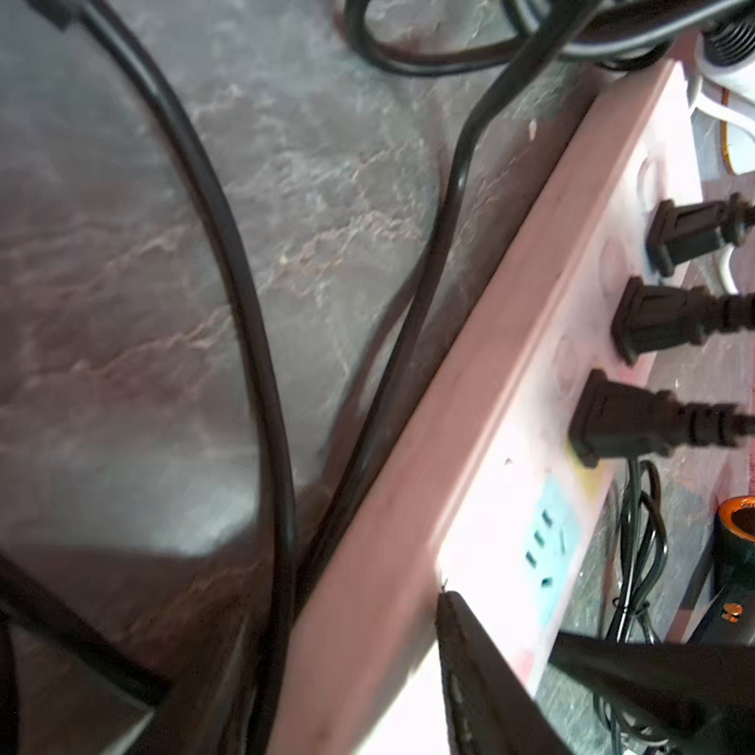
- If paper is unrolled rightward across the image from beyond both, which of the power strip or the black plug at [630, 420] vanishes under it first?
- the power strip
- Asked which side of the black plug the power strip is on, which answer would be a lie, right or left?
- right
